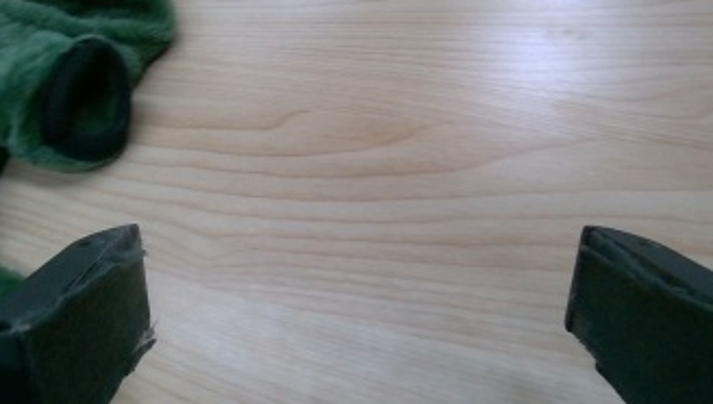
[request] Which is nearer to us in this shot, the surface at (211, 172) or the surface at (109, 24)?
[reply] the surface at (211, 172)
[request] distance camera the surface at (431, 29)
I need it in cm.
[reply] 22.4 centimeters
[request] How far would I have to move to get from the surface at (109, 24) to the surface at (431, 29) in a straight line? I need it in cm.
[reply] 15.0 centimeters
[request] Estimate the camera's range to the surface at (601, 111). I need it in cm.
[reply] 18.2 centimeters
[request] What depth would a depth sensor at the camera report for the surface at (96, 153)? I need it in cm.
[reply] 18.2 centimeters
